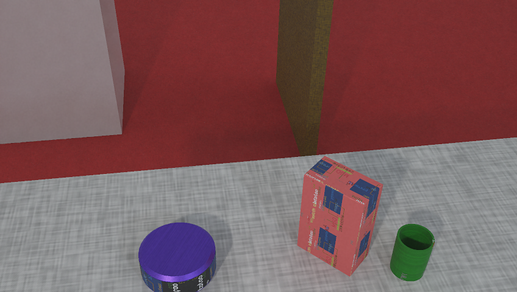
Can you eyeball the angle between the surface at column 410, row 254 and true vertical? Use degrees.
0
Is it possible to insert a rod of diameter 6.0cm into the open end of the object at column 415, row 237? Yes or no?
no
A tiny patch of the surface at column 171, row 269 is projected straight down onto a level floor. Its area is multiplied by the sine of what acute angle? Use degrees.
90
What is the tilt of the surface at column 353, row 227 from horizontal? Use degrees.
90
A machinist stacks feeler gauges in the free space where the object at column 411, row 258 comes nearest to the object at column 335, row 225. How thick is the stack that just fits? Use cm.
2.6
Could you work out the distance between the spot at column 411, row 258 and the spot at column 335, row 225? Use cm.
9.1
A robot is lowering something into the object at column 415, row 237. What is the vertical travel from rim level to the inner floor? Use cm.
4.9
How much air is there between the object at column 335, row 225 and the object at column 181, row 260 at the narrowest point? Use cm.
9.9
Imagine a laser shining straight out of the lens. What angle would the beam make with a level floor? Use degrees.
40
